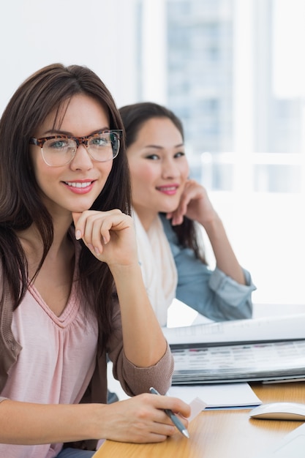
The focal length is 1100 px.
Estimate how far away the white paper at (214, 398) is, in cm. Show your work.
Edges: (170, 396), (256, 395)
Physical span ≈ 11.4 cm
Span in pixels = sqrt((256 - 170)^2 + (396 - 395)^2) = 86 px
Depth = focal length * physical span / span in pixels = 1100 * 11.4 / 86 = 145.8 cm
